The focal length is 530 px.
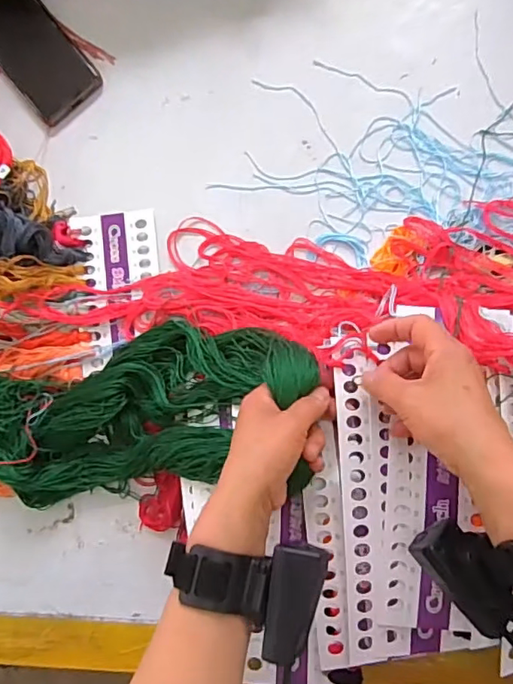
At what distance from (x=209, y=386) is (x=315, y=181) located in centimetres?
22.6

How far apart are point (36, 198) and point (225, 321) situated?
23.9 cm

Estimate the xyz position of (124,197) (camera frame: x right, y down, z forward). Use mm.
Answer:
(-133, -146, 548)

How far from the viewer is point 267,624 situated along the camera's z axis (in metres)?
0.319

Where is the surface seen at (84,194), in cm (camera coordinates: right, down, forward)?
(-17.7, -15.1, 55.8)

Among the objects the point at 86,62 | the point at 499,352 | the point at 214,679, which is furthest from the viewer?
the point at 86,62

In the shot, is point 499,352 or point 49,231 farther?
point 49,231

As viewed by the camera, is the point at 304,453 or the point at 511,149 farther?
the point at 511,149

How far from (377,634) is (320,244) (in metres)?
0.340

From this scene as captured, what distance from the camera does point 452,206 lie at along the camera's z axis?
1.645 ft

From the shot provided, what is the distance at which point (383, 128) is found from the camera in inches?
20.42

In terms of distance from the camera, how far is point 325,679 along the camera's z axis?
0.389 m

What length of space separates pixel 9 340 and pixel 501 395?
17.84 inches

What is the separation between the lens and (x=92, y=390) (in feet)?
1.601

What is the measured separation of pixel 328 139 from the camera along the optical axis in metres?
0.525

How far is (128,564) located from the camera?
0.509m

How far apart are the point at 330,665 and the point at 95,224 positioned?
45.2 cm

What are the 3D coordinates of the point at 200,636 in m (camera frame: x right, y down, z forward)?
(-0.033, 0.176, 0.308)

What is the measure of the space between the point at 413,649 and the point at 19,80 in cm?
65.8

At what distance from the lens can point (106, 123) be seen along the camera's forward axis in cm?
56.2

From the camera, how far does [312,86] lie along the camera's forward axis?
0.536 metres

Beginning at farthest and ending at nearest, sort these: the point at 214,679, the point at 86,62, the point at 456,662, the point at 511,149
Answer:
the point at 86,62, the point at 511,149, the point at 456,662, the point at 214,679

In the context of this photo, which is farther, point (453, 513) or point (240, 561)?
point (453, 513)
